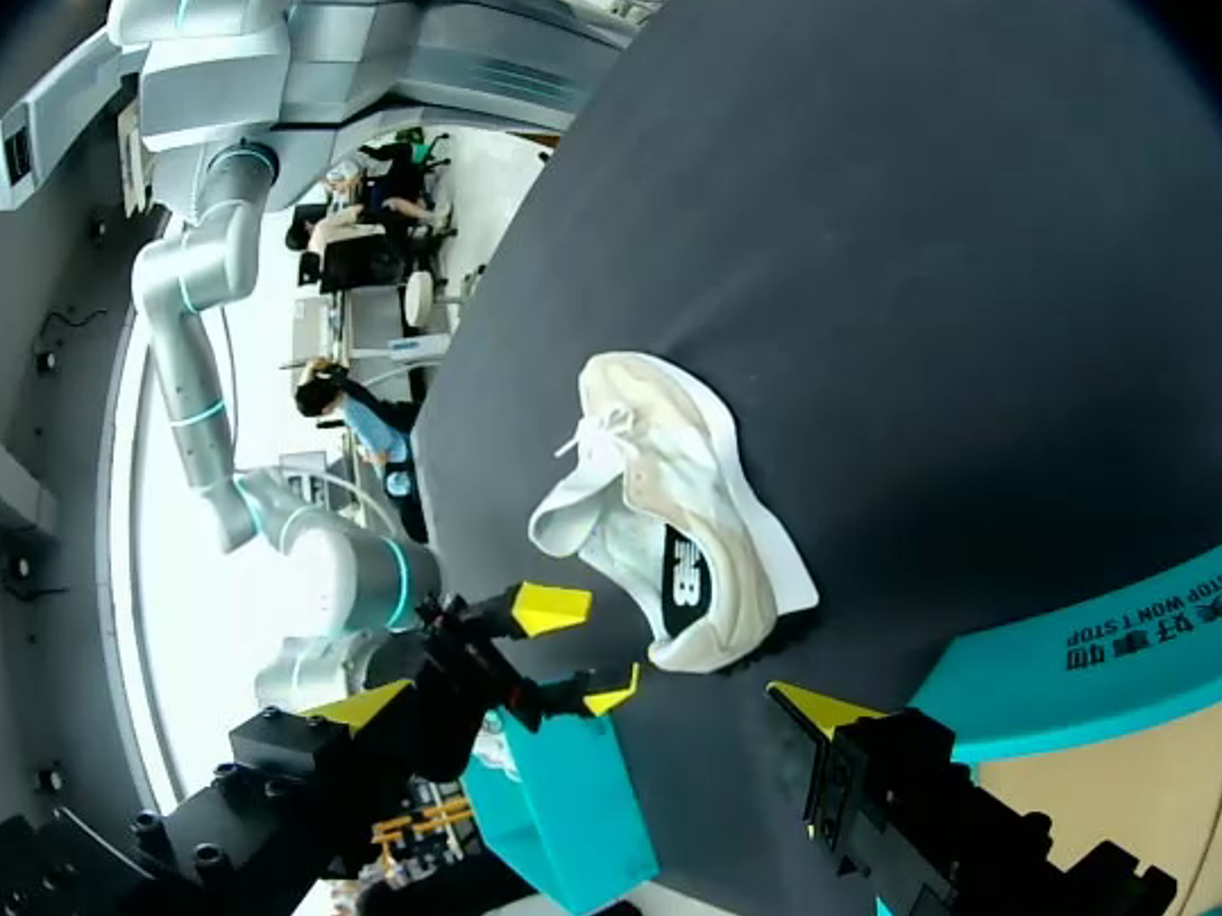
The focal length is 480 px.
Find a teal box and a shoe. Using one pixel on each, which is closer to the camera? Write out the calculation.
Teal box: at (567, 826), depth ≈ 48.5 cm
Shoe: at (658, 509), depth ≈ 30.6 cm
Comparison: 30.6 < 48.5
Closer to the camera: shoe
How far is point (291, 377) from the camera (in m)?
3.111
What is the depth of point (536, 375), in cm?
61.2
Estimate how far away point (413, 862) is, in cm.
218.6
